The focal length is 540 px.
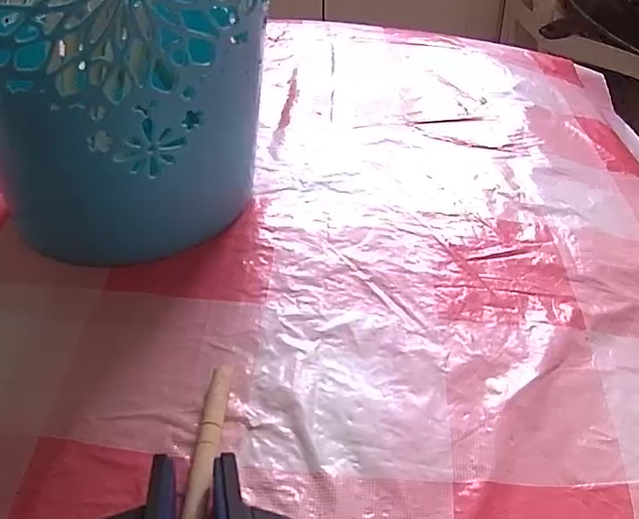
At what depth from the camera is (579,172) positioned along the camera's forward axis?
24.8 cm

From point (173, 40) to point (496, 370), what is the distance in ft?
0.424

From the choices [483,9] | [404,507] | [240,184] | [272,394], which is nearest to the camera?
[404,507]

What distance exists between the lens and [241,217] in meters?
0.200

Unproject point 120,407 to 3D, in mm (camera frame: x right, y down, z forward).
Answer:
(-53, 40, 135)

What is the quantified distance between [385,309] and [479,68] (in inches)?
9.00

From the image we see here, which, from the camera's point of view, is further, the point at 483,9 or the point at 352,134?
the point at 483,9

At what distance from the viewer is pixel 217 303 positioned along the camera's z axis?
16.7cm

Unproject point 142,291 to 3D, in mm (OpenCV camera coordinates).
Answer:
(-57, 10, 169)

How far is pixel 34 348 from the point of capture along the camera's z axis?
0.147 m

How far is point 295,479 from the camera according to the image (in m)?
0.124

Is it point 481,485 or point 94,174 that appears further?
point 94,174

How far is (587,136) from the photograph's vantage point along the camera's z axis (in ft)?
0.919

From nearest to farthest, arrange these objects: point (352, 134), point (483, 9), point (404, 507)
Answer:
point (404, 507), point (352, 134), point (483, 9)

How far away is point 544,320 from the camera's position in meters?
0.171

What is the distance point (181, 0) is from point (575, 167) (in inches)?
8.05

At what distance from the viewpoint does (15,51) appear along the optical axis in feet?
0.386

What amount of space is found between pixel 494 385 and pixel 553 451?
26 millimetres

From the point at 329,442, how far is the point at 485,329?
65 millimetres

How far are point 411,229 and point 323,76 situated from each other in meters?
0.139

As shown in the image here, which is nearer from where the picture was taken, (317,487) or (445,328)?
(317,487)

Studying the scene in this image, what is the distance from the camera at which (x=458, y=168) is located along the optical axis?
0.236 meters

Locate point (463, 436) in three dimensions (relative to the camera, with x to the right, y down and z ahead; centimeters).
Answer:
(4.0, 4.5, 13.7)
